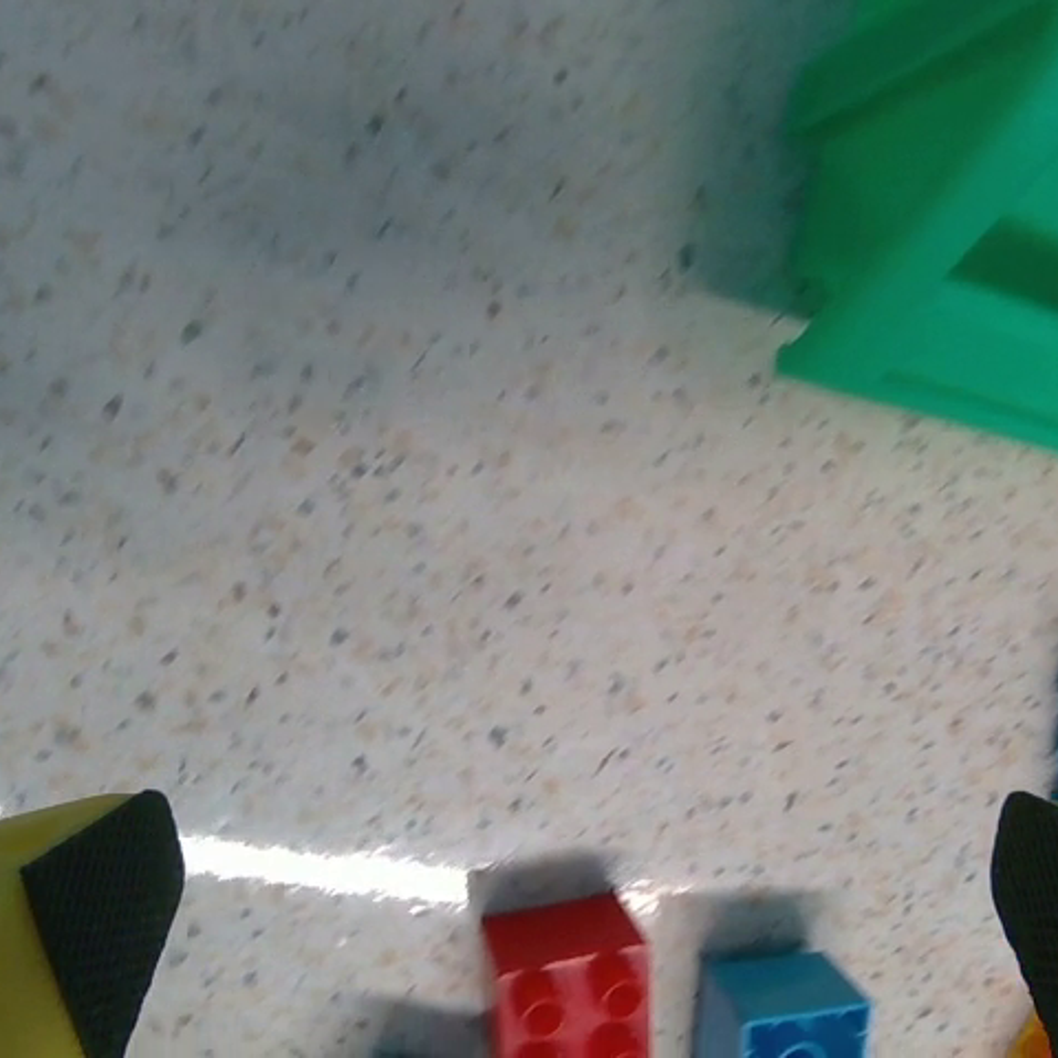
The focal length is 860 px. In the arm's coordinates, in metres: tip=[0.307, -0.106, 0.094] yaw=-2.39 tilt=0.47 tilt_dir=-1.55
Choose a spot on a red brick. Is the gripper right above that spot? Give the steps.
Red brick: at (567, 970)
Spot straight below the gripper: (454, 649)
Offset right in the picture ~ 0.018 m
Offset up in the picture ~ -0.062 m
Picture right, in the arm's axes = (cos(yaw), sin(yaw)) = (cos(-2.39), sin(-2.39)) = (-0.731, -0.683)
Picture up, in the arm's axes = (-sin(yaw), cos(yaw)) = (0.683, -0.731)
Move = offset right * picture right + offset up * picture up = 0.018 * (-0.731, -0.683) + (-0.062) * (0.683, -0.731) = (-0.056, 0.033) m
Goal = tip + move = (0.307, -0.106) + (-0.056, 0.033) = (0.251, -0.073) m
Length of the move = sqrt((-0.056)**2 + 0.033**2) = 0.065 m
Lined up (within 0.02 m)? 0.065 >= 0.02, so no
